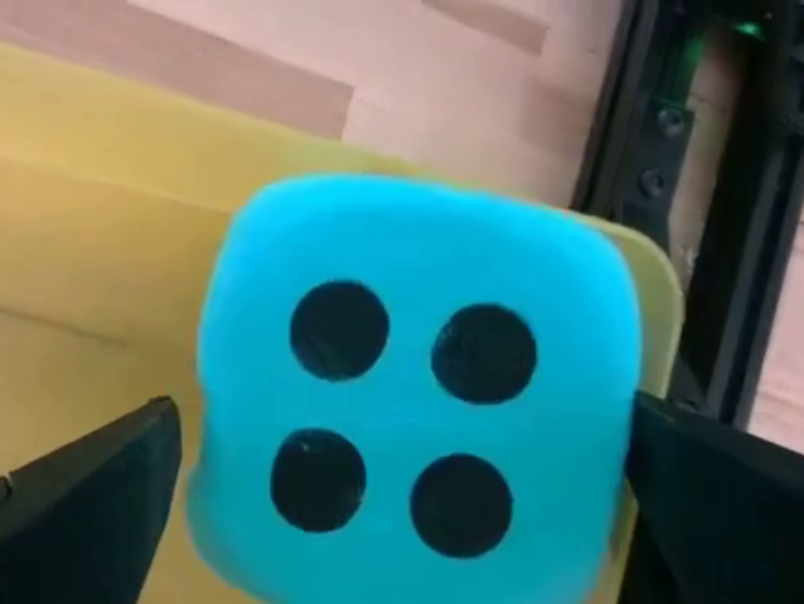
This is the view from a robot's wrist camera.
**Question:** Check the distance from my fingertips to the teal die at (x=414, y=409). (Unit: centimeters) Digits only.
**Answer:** 0.5

